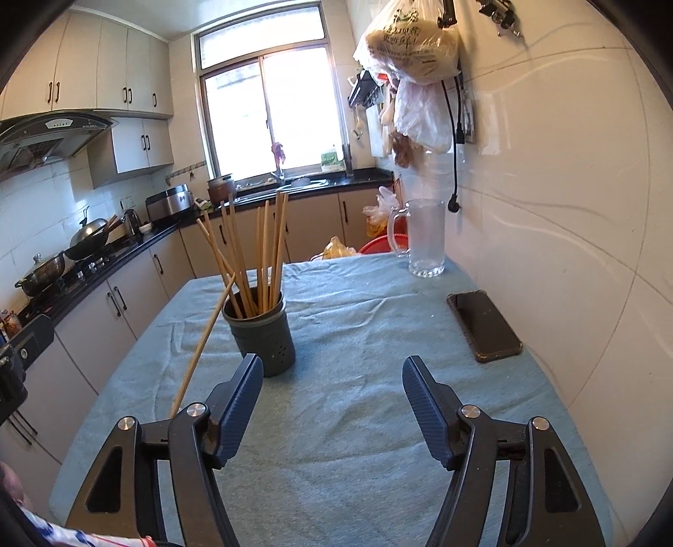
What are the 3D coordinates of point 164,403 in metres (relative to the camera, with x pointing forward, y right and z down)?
(0.291, -0.241, 0.163)

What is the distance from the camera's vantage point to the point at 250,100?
1634mm

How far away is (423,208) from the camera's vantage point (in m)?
0.45

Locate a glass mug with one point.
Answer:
(425, 236)

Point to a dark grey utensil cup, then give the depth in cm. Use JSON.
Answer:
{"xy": [265, 337], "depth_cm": 30.0}

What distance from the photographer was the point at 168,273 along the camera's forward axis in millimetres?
1366

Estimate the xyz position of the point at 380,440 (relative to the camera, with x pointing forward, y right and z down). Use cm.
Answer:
(23.1, 5.0, 15.4)

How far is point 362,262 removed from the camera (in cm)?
60.8

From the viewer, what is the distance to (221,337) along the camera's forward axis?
41.9 cm

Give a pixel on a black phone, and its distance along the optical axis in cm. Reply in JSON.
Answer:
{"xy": [484, 326], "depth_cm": 33.9}

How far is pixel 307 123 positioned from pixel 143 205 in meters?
1.53

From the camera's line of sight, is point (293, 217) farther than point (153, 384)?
Yes

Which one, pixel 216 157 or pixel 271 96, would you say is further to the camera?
pixel 216 157

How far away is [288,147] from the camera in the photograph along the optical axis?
6.032ft

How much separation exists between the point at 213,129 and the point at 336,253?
1.80m

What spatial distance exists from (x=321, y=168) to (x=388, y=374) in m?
1.92

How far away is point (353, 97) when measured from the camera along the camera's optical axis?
54.46 inches

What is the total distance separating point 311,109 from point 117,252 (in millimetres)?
1736

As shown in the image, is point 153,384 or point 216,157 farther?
point 216,157

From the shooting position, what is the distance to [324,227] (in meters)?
1.53
